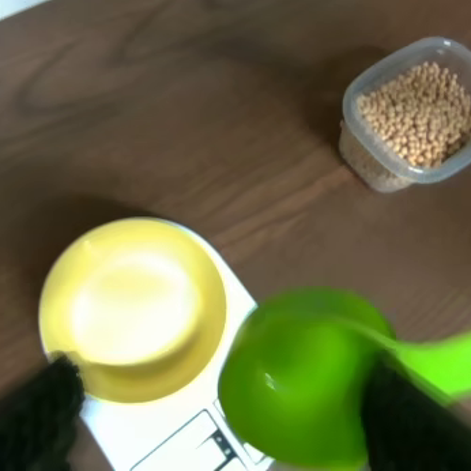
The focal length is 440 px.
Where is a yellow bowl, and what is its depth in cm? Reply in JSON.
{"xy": [132, 298], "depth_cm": 32.3}
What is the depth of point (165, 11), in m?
0.489
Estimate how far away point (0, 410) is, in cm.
6.6
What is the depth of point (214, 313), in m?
0.306
